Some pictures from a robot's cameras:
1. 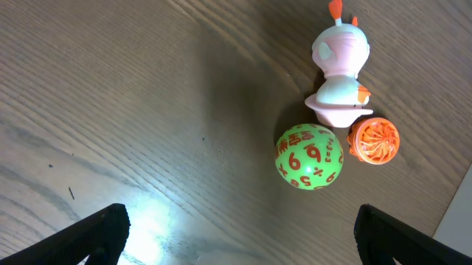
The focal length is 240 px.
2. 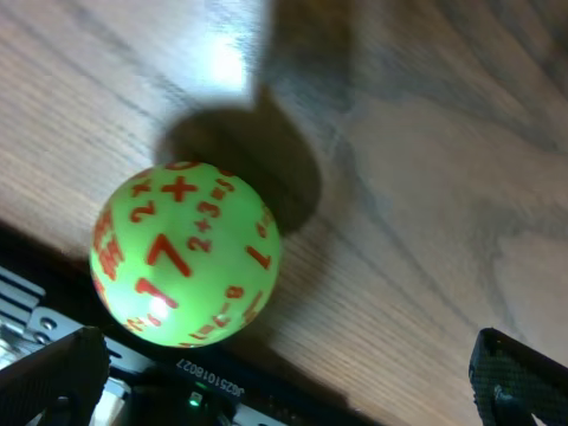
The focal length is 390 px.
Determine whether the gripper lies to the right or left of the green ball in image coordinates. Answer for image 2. right
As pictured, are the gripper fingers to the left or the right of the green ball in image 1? left
